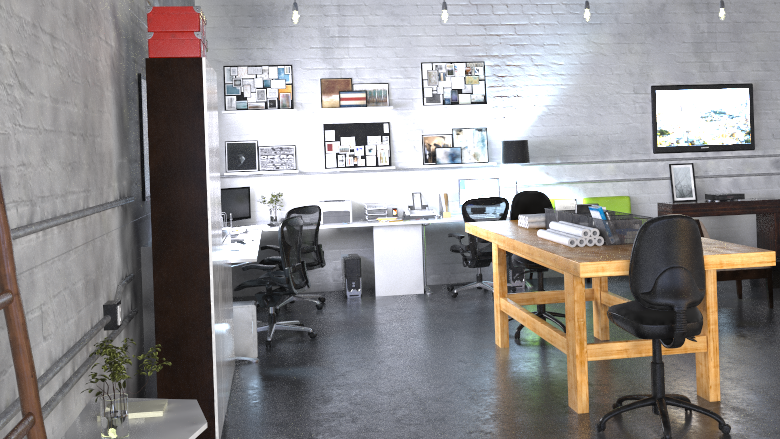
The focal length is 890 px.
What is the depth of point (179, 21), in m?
4.490
